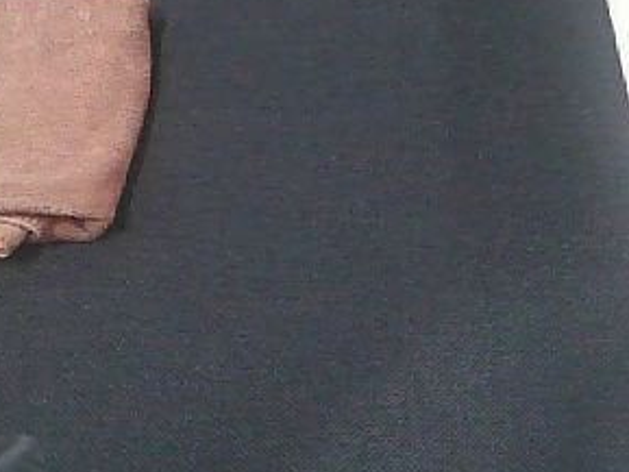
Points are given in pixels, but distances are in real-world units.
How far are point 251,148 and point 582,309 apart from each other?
166 mm

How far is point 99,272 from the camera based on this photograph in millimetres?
458

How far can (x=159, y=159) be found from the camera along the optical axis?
492mm

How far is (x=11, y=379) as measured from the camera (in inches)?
16.98

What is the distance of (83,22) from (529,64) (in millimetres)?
214

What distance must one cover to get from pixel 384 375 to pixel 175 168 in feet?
0.47

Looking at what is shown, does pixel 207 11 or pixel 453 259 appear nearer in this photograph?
pixel 453 259

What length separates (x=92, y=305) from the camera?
448mm

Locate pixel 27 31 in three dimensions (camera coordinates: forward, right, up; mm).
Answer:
(541, -134, 97)

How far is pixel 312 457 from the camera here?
0.39 metres

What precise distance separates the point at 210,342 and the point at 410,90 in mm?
155

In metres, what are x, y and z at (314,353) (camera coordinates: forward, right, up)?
(0.421, 0.000, -0.045)

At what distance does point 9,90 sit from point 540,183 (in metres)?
0.24

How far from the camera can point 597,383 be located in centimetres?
39.6

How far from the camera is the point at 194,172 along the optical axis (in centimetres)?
48.5

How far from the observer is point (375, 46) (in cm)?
52.2

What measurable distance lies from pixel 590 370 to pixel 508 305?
43 millimetres

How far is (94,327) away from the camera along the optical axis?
441mm

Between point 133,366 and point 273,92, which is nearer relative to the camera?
point 133,366

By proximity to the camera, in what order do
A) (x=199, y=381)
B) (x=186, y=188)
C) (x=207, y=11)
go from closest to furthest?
(x=199, y=381) → (x=186, y=188) → (x=207, y=11)

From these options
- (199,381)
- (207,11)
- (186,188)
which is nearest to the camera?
(199,381)

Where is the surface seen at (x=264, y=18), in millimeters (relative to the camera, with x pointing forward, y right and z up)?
(543, -24, 107)
